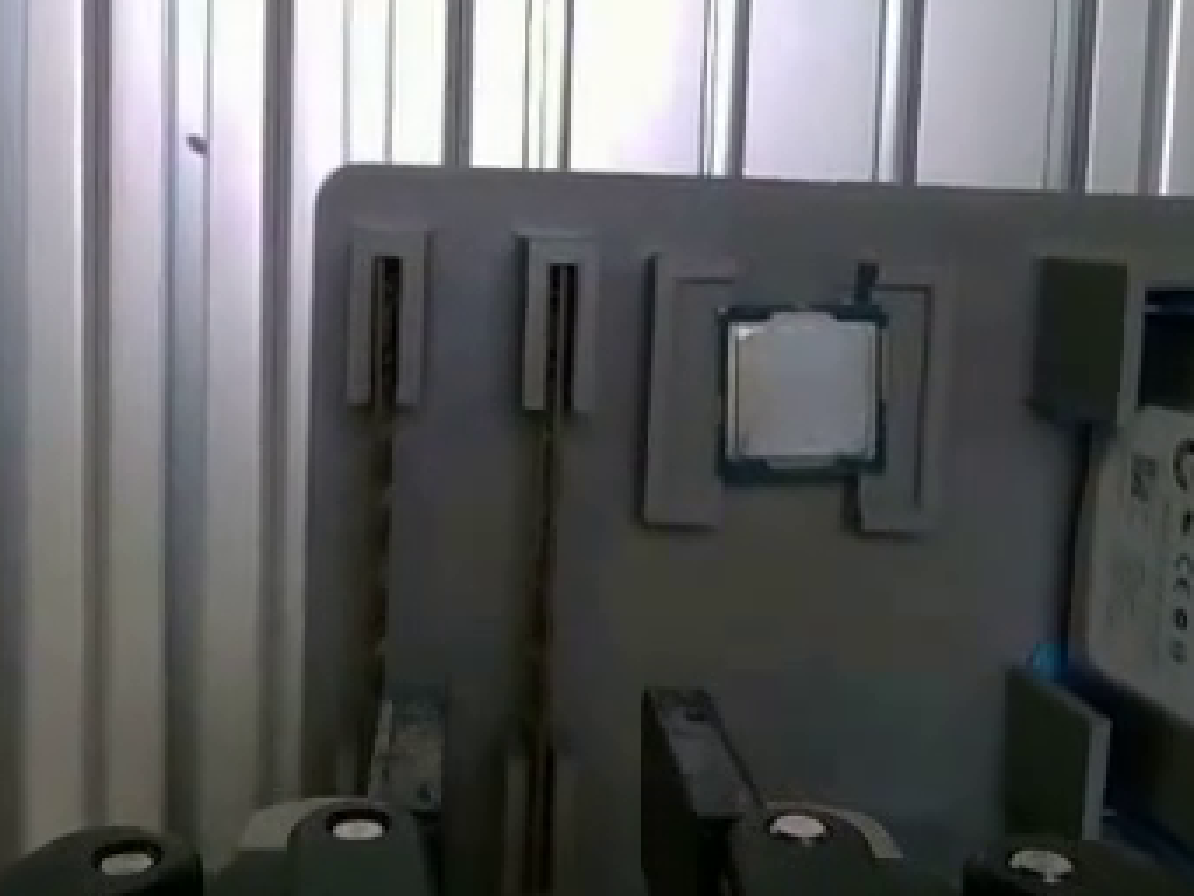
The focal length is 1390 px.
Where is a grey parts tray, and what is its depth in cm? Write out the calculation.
Pixel: (859, 600)
Edge pixels: (311, 592), (1063, 617)
Apparent size = √((1063 − 311)² + (617 − 592)²) = 752 px
Actual size ≈ 17.0 cm
Depth = focal length × actual size ÷ apparent size = 1390 × 17.0 ÷ 752 = 31.4 cm
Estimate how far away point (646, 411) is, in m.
0.302
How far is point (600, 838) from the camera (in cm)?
31.4
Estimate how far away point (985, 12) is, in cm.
30.8
